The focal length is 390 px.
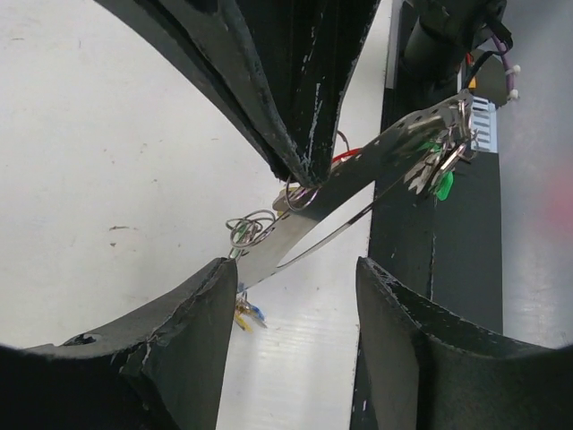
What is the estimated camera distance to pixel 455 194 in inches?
15.14

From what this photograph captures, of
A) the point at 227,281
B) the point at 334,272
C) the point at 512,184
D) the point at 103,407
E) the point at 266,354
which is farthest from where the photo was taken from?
the point at 512,184

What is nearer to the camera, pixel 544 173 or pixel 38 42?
pixel 544 173

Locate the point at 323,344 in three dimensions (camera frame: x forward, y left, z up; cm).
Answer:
(33.2, -3.2, -11.1)

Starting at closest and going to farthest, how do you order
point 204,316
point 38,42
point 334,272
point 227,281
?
point 204,316 → point 227,281 → point 334,272 → point 38,42

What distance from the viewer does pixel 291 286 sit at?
0.35 m

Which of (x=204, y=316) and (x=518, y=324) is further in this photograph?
(x=518, y=324)

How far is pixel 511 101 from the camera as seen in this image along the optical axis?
17.02 inches

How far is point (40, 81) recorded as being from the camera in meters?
0.42

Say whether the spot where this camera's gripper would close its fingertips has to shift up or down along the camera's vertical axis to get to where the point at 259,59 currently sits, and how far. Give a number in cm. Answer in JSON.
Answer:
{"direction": "up", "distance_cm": 5.5}

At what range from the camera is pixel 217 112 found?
411 millimetres

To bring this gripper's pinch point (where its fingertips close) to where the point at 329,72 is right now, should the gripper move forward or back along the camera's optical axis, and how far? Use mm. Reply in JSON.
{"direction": "back", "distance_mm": 30}

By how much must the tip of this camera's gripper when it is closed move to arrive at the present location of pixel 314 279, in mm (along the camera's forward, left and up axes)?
(203, -23, -38)

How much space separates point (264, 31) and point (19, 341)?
0.35m

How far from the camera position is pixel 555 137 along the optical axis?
0.42 m

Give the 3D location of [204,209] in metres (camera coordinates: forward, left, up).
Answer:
(0.373, 0.078, 0.005)

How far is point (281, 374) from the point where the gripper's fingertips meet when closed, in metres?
0.21

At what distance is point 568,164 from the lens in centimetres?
40.6

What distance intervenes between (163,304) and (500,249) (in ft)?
1.18

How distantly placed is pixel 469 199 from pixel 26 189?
0.43 meters

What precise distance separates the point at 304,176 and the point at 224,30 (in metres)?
0.06

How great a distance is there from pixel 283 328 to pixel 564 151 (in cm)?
35.7

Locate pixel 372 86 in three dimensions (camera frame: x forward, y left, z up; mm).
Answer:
(431, -95, 143)

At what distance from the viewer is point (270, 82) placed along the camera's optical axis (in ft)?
0.33

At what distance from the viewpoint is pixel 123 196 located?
1.229 feet

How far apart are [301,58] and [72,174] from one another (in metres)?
0.35
